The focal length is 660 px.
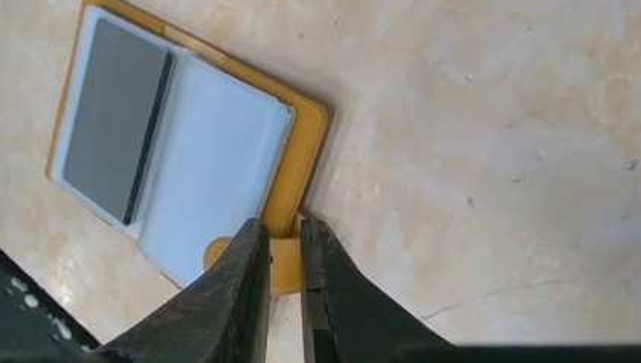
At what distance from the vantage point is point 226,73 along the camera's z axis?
0.263 m

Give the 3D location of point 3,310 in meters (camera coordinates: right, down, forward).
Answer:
(-0.192, 0.078, 0.399)

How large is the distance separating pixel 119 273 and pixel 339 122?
0.504 ft

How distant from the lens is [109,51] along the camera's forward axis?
0.303 meters

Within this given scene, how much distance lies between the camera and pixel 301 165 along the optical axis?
24.6cm

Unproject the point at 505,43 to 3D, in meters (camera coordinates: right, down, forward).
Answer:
(0.058, -0.044, 0.207)

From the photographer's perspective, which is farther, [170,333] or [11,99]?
[11,99]

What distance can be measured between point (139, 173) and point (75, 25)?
96 millimetres

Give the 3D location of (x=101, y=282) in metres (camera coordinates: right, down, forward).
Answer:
(-0.113, 0.052, 0.342)

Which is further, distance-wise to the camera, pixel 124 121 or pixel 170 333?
pixel 124 121

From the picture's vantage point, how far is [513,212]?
0.212 meters

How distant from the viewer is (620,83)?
0.621ft

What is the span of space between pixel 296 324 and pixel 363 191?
0.064 meters

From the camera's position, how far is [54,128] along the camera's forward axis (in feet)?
1.167

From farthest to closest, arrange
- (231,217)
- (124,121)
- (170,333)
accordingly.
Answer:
1. (124,121)
2. (231,217)
3. (170,333)

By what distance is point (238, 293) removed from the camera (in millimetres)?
99

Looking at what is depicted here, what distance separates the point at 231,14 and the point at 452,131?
11.0cm

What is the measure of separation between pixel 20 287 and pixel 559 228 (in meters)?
0.312

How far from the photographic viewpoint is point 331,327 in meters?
0.087

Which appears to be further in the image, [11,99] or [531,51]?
[11,99]

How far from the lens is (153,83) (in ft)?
0.950

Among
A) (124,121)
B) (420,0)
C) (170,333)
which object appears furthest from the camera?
(124,121)

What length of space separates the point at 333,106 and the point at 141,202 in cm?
11.1
